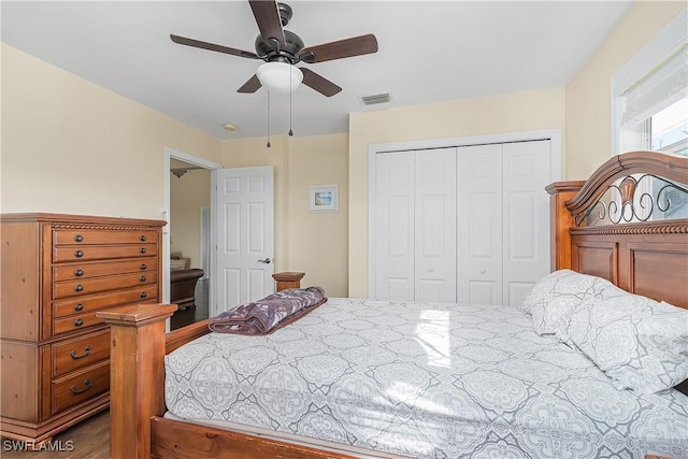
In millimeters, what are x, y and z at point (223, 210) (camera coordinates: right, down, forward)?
(-1602, -256, 4340)

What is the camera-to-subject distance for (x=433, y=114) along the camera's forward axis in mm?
3264

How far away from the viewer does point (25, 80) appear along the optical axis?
7.57ft

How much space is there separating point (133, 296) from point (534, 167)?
357 centimetres

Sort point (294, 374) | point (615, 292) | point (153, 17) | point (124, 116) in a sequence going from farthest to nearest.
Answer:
point (124, 116) > point (153, 17) > point (615, 292) > point (294, 374)

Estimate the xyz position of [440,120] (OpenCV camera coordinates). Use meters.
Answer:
(0.95, -1.08, 3.24)

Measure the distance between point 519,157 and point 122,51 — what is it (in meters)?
3.32

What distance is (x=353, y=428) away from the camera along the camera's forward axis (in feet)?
3.59

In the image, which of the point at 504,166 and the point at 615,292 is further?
the point at 504,166

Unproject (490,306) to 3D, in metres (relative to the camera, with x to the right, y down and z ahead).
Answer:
(1.00, 0.53, 2.24)

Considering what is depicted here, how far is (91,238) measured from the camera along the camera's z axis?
222 centimetres

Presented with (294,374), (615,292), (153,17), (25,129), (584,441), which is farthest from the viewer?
(25,129)

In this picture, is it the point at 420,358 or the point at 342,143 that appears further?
the point at 342,143

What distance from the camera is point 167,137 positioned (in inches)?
140

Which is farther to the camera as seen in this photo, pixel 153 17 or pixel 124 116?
pixel 124 116

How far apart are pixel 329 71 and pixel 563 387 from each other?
2499 mm

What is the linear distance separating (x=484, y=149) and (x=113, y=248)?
3.24m

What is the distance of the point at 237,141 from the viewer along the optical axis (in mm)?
4434

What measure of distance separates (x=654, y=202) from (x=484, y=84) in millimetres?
1650

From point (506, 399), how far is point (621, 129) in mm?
1941

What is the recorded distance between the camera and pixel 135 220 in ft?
8.36

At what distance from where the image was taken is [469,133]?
3162 mm

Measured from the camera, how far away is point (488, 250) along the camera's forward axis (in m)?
3.12
